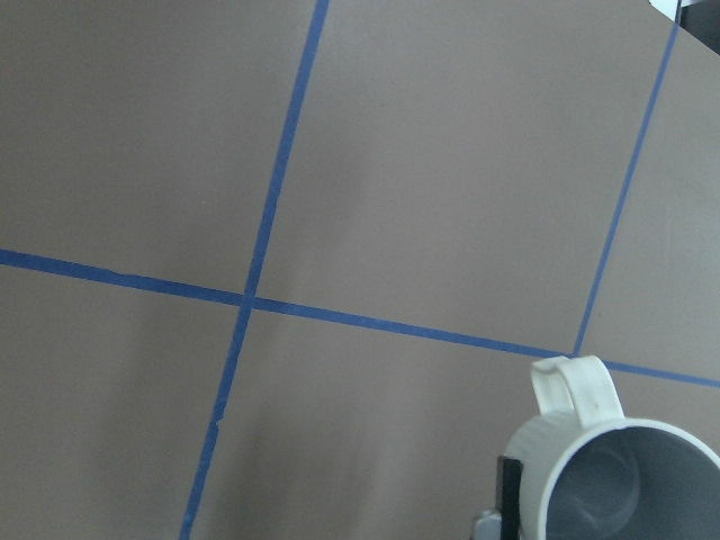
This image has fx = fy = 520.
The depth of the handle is 243 millimetres.
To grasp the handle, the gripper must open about 37 millimetres.
